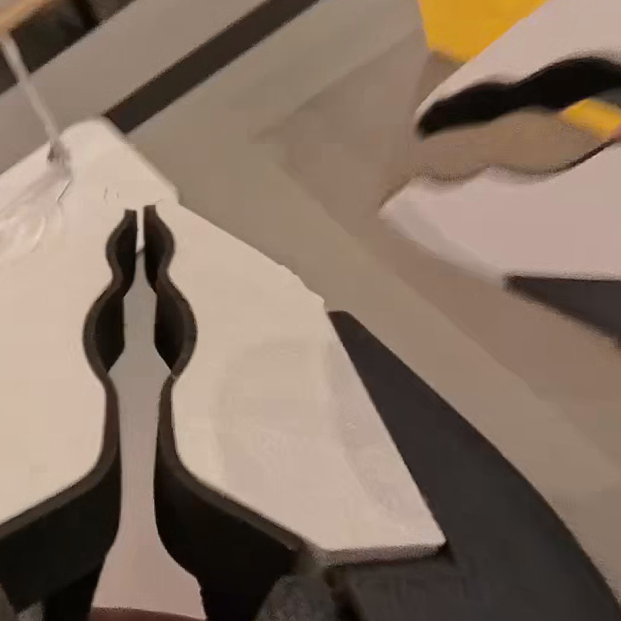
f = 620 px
Which is farther out, the surface at column 599, row 322 or the surface at column 243, row 31? Answer: I think the surface at column 243, row 31.
please estimate depth for the surface at column 336, row 188 Answer: I'd say 0.378 m.
Not the pixel distance, the real one: how far is the surface at column 599, row 322 from the surface at column 393, row 402? Answer: They're about 0.064 m apart.
